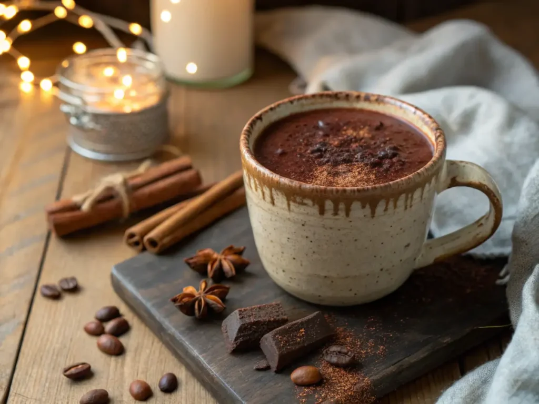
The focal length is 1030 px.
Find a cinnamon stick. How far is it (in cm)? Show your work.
Location: (136, 203)
Edge pixels: (50, 229), (199, 177)
Size in pixels = √((199 − 50)² + (229 − 177)²) = 158 px
Real size ≈ 8.4 cm
Distance = focal length × real size / size in pixels = 1030 × 8.4 / 158 = 54.8 cm
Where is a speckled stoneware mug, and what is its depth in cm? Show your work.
Location: (356, 217)
Edge pixels: (250, 219), (500, 204)
Size in pixels = √((500 − 250)² + (219 − 204)²) = 250 px
Real size ≈ 11.3 cm
Distance = focal length × real size / size in pixels = 1030 × 11.3 / 250 = 46.6 cm
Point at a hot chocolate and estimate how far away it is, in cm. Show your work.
Location: (342, 147)
Edge pixels: (255, 145), (431, 149)
Size in pixels = √((431 − 255)² + (149 − 145)²) = 176 px
Real size ≈ 8.2 cm
Distance = focal length × real size / size in pixels = 1030 × 8.2 / 176 = 48.0 cm
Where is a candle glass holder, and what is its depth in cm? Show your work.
Location: (115, 103)
Edge pixels: (86, 53), (145, 157)
Size in pixels = √((145 − 86)² + (157 − 53)²) = 120 px
Real size ≈ 7.0 cm
Distance = focal length × real size / size in pixels = 1030 × 7.0 / 120 = 60.1 cm
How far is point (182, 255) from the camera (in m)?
0.511
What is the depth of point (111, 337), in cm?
47.1
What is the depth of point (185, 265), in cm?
50.4
